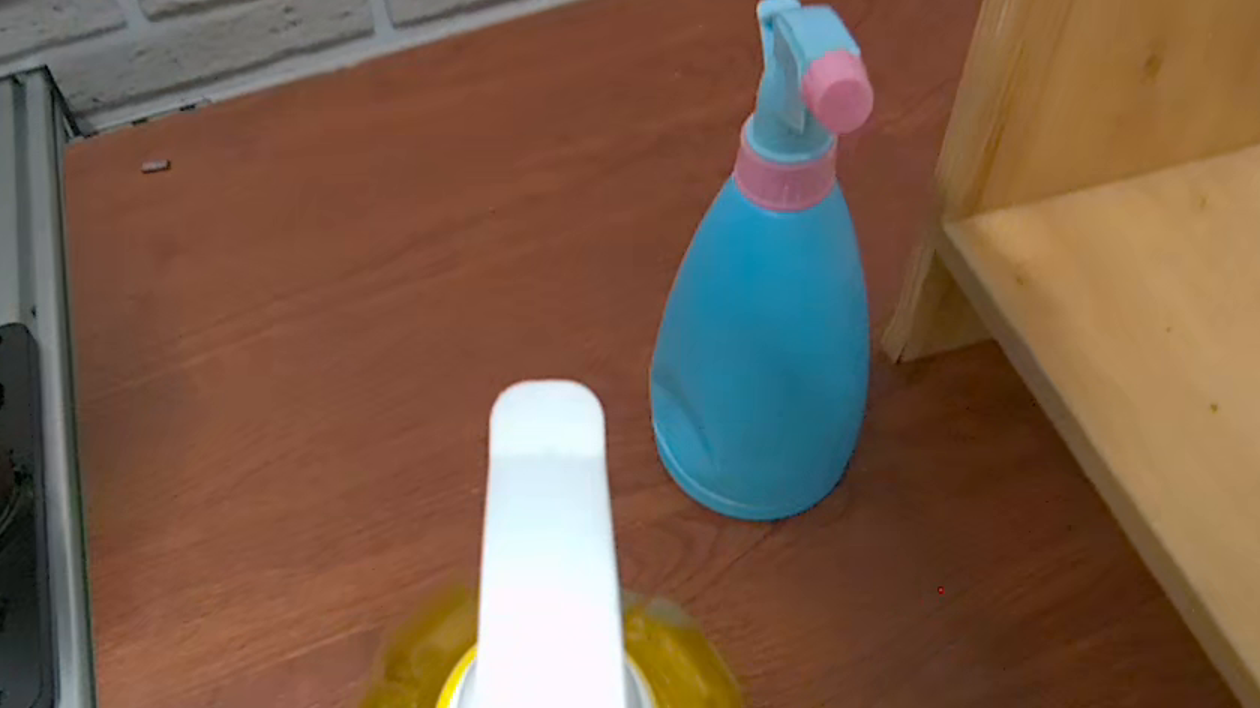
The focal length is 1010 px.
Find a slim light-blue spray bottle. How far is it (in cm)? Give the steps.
Position in the image: (759, 339)
Opposite edges: (693, 241), (865, 280)
Size in the image = sqrt((865 - 693)^2 + (280 - 241)^2) = 176 px
Physical size: about 6.0 cm
Distance = focal length * physical size / size in the image = 1010 * 6.0 / 176 = 34.4 cm
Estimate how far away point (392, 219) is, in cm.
52.8
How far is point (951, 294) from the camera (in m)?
0.427
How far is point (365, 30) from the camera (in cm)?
67.7
